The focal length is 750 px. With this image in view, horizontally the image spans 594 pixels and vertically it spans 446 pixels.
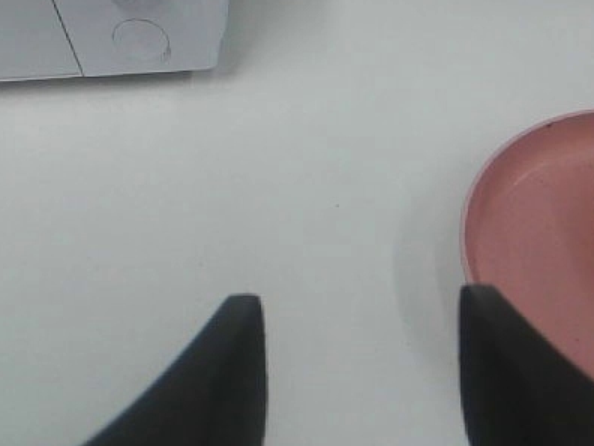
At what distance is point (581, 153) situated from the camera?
1.466 feet

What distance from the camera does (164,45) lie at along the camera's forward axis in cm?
49.1

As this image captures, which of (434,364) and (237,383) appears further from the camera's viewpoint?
(434,364)

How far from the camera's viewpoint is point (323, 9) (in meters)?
0.561

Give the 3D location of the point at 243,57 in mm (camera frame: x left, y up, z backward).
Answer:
(39, 119, -535)

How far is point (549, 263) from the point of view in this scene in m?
0.410

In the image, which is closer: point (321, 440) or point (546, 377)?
point (546, 377)

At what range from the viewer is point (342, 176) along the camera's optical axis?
1.515ft

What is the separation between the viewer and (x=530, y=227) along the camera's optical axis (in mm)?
424

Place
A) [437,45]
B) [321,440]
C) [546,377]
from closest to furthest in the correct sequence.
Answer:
[546,377] < [321,440] < [437,45]

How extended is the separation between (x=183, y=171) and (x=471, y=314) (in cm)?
38.3

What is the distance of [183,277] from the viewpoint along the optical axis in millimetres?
430

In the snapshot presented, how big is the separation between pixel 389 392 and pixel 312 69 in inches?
9.48

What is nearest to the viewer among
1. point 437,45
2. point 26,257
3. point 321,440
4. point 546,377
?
point 546,377

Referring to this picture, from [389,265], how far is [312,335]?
0.059 m

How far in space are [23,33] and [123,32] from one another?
6.1 cm

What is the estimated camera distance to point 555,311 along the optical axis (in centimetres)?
39.3

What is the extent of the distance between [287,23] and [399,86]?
0.108m

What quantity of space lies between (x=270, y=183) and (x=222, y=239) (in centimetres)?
4.8

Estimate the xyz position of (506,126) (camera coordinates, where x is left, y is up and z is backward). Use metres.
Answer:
(-0.135, 0.062, -0.475)

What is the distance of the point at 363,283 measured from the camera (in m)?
0.417

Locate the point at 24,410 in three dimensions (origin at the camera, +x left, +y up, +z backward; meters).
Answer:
(0.132, -0.090, -0.393)

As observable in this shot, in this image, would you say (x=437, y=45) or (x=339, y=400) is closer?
(x=339, y=400)
